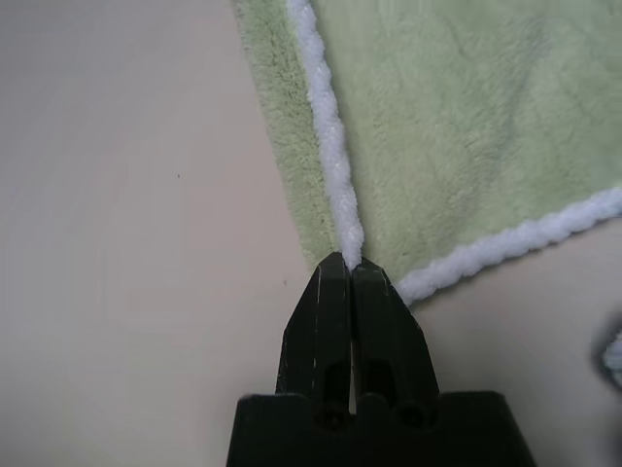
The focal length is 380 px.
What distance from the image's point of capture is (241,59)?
5.19 inches

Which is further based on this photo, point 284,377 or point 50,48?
point 50,48

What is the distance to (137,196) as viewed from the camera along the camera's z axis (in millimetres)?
125

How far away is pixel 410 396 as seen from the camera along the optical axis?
6.9cm

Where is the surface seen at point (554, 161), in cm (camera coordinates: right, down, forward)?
(7.2, -2.1, 11.0)

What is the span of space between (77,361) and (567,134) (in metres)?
0.163

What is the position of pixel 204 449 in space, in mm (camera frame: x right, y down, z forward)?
(-31, 66, 115)

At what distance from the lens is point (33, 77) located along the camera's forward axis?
0.131 m

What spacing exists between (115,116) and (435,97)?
105 mm

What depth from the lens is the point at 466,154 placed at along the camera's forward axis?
11.2cm

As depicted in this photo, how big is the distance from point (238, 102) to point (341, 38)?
39 mm

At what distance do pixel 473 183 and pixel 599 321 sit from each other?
56 millimetres

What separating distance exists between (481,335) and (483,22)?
9.6 cm

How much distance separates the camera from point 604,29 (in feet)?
0.381

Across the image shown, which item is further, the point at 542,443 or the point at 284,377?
the point at 542,443

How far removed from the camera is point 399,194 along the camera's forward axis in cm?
11.3

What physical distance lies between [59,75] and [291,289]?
0.109m

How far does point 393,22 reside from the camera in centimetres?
12.1

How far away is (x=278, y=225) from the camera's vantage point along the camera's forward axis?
0.124 metres

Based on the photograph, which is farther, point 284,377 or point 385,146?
point 385,146

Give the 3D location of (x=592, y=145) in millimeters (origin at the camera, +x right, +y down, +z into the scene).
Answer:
(82, -25, 109)
